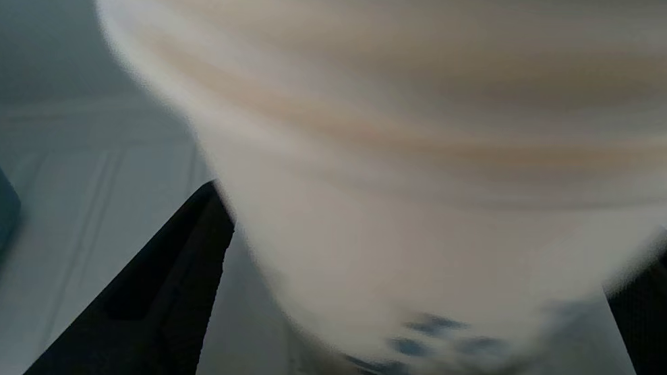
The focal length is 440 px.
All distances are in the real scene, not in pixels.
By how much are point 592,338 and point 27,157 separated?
0.213 meters

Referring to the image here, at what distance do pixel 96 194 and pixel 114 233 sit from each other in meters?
0.023

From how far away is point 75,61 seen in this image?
0.641 feet

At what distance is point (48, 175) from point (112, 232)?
1.66 inches

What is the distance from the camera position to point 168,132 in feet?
0.650

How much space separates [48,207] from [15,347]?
0.055 metres

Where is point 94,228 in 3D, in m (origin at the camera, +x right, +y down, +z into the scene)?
(-0.083, 0.015, 0.161)

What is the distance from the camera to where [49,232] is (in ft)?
0.524

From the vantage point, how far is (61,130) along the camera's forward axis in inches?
7.71

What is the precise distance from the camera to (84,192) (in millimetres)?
173

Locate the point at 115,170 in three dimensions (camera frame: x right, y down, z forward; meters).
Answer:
(-0.085, -0.007, 0.181)

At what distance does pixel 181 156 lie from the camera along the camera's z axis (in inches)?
7.38

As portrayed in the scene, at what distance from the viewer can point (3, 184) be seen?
6.23 inches

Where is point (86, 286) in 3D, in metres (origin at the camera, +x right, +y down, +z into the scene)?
(-0.078, 0.032, 0.145)

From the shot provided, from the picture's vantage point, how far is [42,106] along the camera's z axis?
0.670 ft

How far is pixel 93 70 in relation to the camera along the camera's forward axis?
0.648 feet

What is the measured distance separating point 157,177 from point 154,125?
3.4cm
